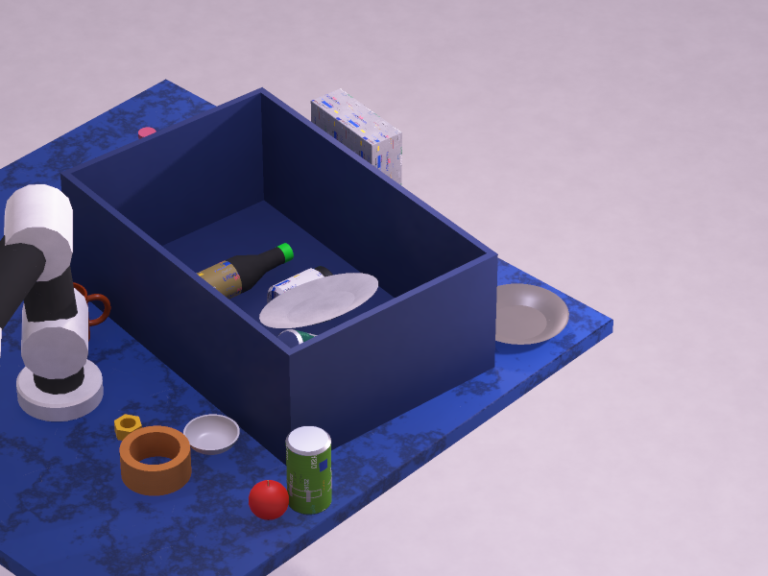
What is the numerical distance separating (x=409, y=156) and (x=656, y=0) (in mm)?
910

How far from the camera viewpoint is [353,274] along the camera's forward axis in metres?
4.536

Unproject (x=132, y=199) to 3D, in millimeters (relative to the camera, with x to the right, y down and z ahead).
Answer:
(-410, -144, 4673)

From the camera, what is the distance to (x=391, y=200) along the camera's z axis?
4550 millimetres

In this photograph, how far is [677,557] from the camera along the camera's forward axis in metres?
5.424

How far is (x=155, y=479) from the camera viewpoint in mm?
4252

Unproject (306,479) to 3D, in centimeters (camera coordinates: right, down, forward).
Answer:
(-11.3, 27.9, 419.0)

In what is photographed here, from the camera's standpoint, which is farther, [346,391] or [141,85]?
[141,85]

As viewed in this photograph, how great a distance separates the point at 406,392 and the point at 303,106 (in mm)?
2342

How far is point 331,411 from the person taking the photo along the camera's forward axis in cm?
431.0

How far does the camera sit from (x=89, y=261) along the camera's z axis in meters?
4.597

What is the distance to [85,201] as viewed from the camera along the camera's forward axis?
178.13 inches

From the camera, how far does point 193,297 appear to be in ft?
14.293

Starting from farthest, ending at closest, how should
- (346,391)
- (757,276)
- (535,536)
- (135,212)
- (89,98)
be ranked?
(89,98)
(757,276)
(535,536)
(135,212)
(346,391)

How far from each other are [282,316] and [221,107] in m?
0.427

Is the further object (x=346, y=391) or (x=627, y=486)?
(x=627, y=486)

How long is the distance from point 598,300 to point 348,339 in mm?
1883
